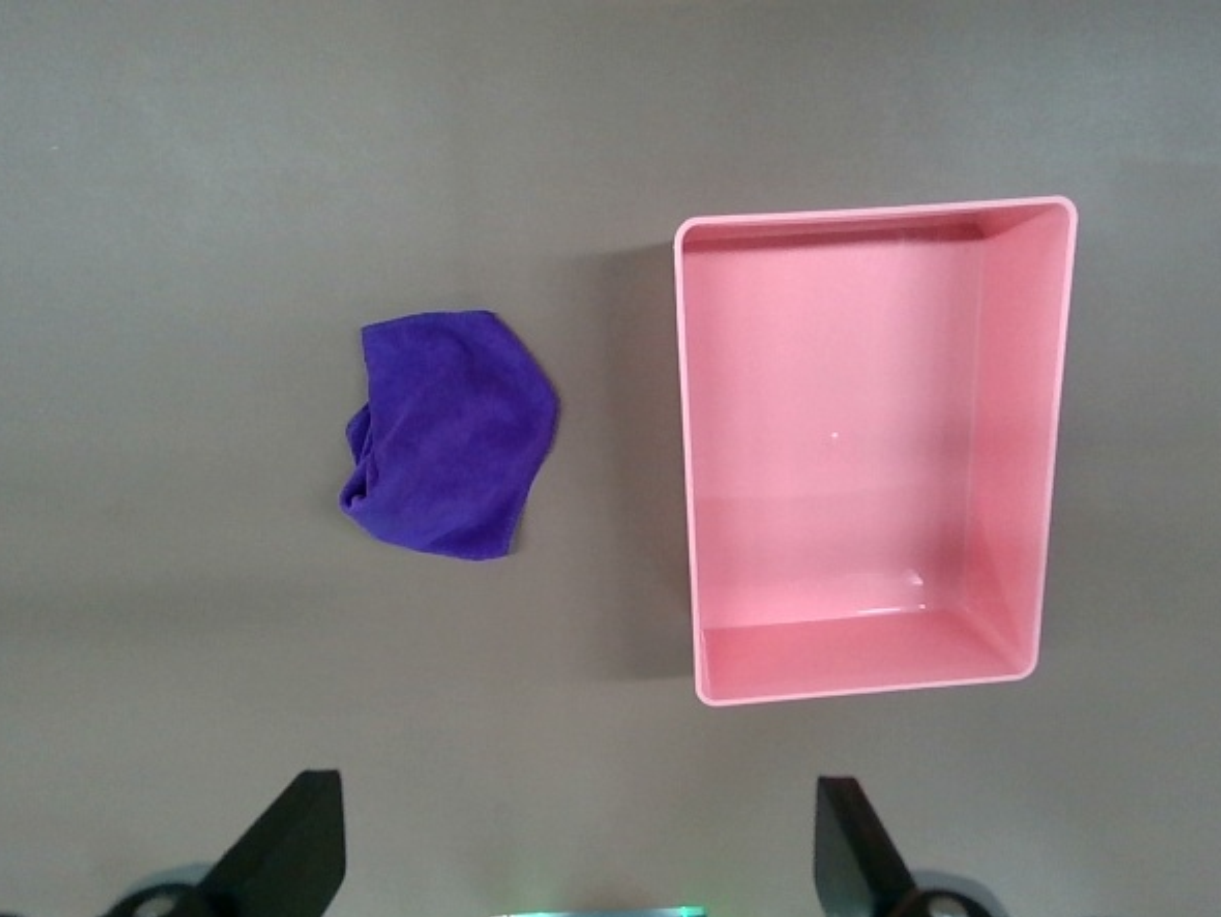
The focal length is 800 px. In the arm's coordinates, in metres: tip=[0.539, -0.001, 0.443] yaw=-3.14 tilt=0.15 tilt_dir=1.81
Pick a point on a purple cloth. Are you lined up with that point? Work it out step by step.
Purple cloth: pixel (454, 429)
Going straight down, the gripper lands at: (597, 424)
Gap right in the picture ≈ -0.102 m
Gap up in the picture ≈ 0.001 m
Picture right, in the arm's axes = (cos(yaw), sin(yaw)) = (cos(-3.14), sin(-3.14)) = (-1.000, -0.002)
Picture up, in the arm's axes = (-sin(yaw), cos(yaw)) = (0.002, -1.000)
Move = gap right * picture right + gap up * picture up = -0.102 * (-1.000, -0.002) + 0.001 * (0.002, -1.000) = (0.102, -0.001) m
Target = tip + move = (0.539, -0.001) + (0.102, -0.001) = (0.641, -0.002) m
Distance to move = sqrt(0.102^2 + (-0.001)^2) = 0.102 m
Lined up (within 0.02 m)? 0.102 >= 0.02, so no
